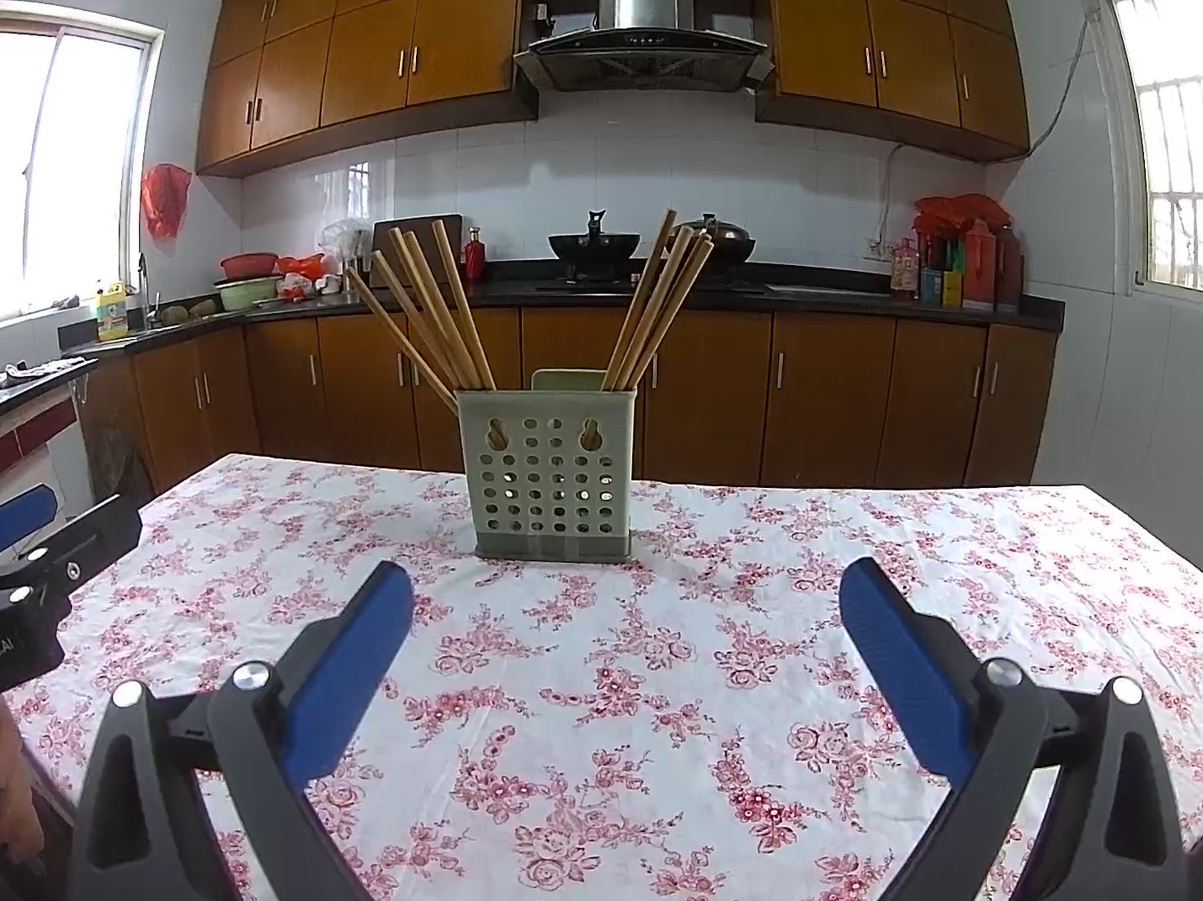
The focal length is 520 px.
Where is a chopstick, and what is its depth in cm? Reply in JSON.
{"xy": [660, 245], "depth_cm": 31.0}
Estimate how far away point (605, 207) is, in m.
1.934
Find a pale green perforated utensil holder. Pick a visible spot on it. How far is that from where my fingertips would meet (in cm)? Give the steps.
Where the fingertips would meet: pixel (632, 566), depth ≈ 12.9 cm
Pale green perforated utensil holder: pixel (547, 453), depth ≈ 37.7 cm
Forward = object depth - fingertip depth = 37.7 - 12.9 = 24.8 cm
Right of the fingertips ≈ -6.0 cm
Down from the fingertips ≈ -1.4 cm
Distance = sqrt(forward^2 + right^2 + down^2) = sqrt(24.8^2 + (-6.0)^2 + (-1.4)^2) = 25.6 cm
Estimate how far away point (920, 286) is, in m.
1.810
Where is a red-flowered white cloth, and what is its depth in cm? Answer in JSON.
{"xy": [655, 760], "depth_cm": 22.3}
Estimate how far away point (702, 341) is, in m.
1.514
